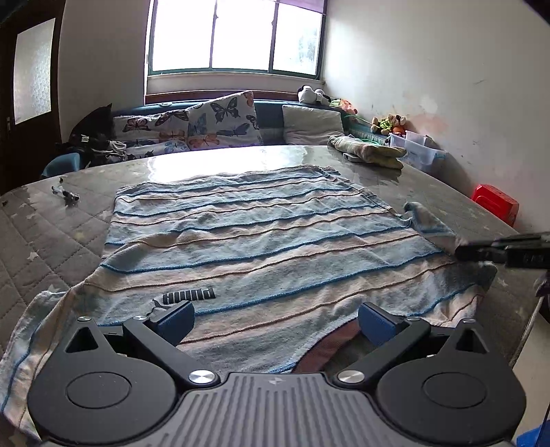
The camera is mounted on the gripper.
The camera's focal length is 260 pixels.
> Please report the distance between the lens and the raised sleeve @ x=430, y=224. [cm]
30.9 cm.
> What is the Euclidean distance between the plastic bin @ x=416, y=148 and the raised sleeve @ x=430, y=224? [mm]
1698 mm.
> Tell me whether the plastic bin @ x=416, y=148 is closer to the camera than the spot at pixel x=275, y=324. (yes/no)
No.
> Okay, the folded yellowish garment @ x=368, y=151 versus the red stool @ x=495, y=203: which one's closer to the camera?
The folded yellowish garment.
